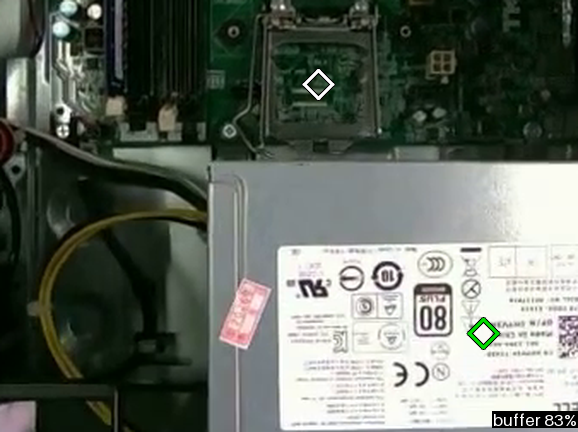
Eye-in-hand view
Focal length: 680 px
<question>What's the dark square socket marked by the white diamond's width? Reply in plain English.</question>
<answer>The true width of the dark square socket marked by the white diamond is 4.7 centimetres.</answer>
